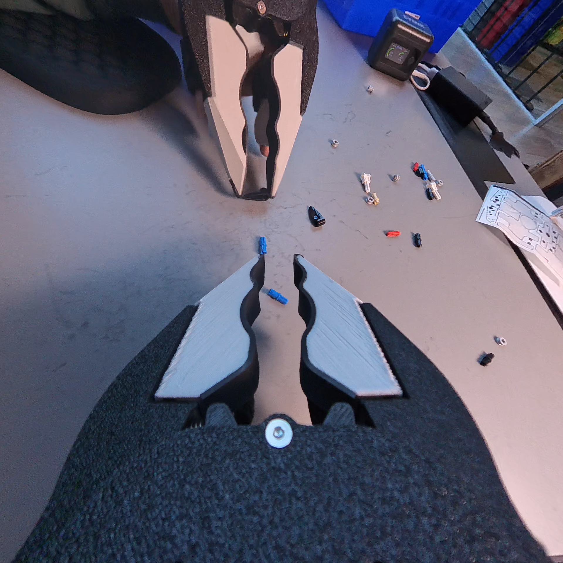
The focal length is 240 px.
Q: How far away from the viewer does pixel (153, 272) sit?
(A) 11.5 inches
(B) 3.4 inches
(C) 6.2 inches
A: (C) 6.2 inches
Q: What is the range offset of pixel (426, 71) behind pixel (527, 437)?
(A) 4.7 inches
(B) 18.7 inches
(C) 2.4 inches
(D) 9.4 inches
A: (D) 9.4 inches
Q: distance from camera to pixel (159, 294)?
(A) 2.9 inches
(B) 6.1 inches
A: (B) 6.1 inches
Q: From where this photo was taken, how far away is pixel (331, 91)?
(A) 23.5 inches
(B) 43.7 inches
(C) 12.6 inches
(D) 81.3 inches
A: (C) 12.6 inches
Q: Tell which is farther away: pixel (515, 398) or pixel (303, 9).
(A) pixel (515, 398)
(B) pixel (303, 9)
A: (A) pixel (515, 398)
